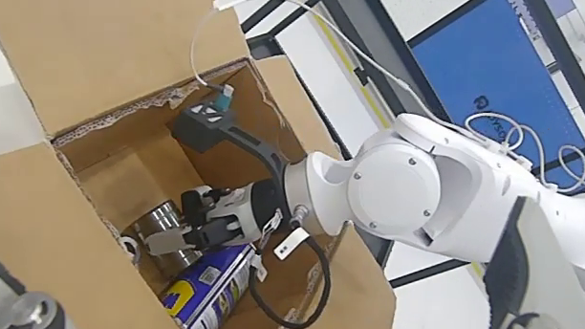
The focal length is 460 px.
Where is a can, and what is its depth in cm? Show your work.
Position in the image: (201, 300)
Edge pixels: (185, 271), (235, 305)
Apparent size = √((235 - 185)² + (305 - 271)²) = 60 px
Real size ≈ 6.2 cm
Depth = focal length · real size / apparent size = 460 · 6.2 / 60 = 47.5 cm
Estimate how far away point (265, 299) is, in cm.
47.1
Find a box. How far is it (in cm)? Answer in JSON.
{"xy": [91, 23], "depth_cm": 32.2}
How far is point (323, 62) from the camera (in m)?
2.938
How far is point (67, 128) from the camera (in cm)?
29.2
